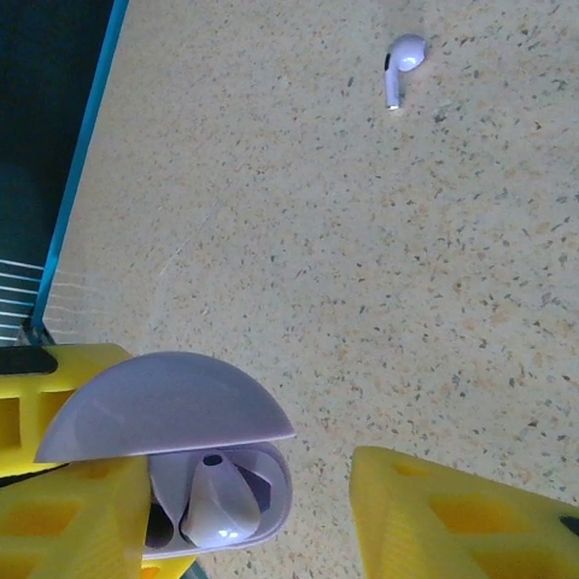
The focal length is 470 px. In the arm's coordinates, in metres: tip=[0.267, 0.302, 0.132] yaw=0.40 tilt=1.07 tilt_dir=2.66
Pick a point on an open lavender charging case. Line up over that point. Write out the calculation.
Open lavender charging case: pixel (163, 410)
Where the gripper would land: (250, 469)
Offset right in the picture: about 0.004 m
Offset up in the picture: about 0.011 m
Picture right, in the arm's axes = (cos(yaw), sin(yaw)) = (cos(0.40), sin(0.40)) = (0.921, 0.389)
Picture up, in the arm's axes = (-sin(yaw), cos(yaw)) = (-0.389, 0.921)
Move = offset right * picture right + offset up * picture up = 0.004 * (0.921, 0.389) + 0.011 * (-0.389, 0.921) = (-0.001, 0.012) m
Target = tip + move = (0.267, 0.302) + (-0.001, 0.012) = (0.266, 0.314) m
Length of the move = sqrt((-0.001)^2 + 0.012^2) = 0.012 m
Already lined up (within 0.02 m)? 0.012 < 0.02, so yes
